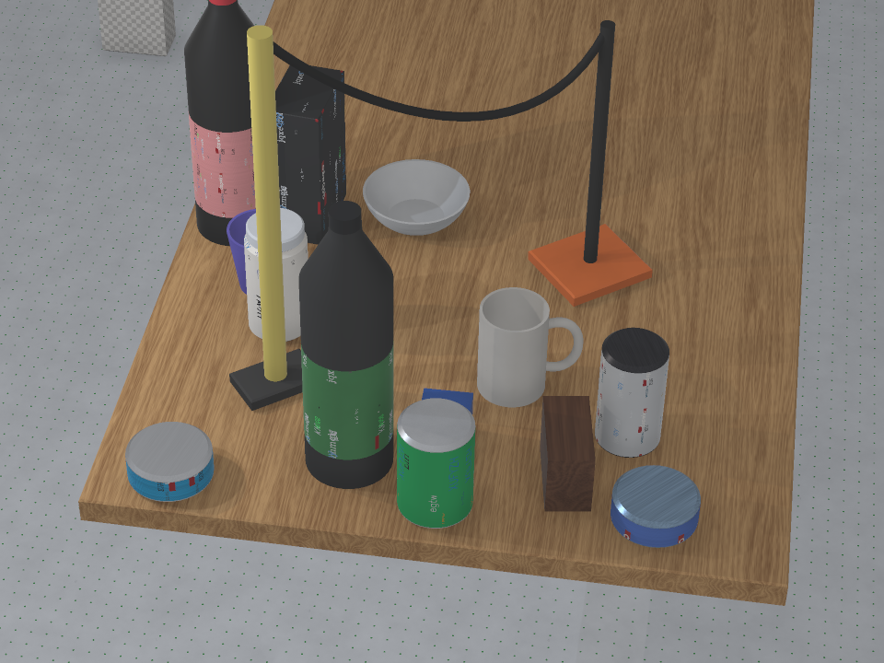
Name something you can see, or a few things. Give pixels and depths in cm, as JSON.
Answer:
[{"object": "box", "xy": [310, 147], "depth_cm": 236.3}, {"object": "mug", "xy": [517, 346], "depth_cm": 219.8}]

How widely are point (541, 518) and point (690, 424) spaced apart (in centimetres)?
20.7

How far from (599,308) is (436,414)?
35.7 centimetres

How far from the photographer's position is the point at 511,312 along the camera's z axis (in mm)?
2258

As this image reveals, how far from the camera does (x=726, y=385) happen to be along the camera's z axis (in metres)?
2.283

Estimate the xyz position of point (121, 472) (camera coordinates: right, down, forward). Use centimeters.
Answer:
(-31.7, 14.0, 217.2)

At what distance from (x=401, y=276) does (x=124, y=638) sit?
846mm

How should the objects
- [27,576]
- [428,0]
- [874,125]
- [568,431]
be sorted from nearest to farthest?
1. [568,431]
2. [428,0]
3. [27,576]
4. [874,125]

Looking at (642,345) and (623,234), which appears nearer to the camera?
(642,345)

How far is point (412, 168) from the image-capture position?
250.8cm

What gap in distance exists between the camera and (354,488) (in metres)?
2.160

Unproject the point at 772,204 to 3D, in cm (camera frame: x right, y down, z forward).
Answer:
(37.8, -14.5, 251.7)

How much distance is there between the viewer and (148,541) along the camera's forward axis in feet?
10.262

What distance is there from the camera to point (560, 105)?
2.661m

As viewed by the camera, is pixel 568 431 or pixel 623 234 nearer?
pixel 568 431

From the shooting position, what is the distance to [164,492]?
212.8 cm

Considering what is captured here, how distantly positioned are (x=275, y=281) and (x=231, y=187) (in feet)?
0.838

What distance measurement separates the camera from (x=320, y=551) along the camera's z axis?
3.119 metres
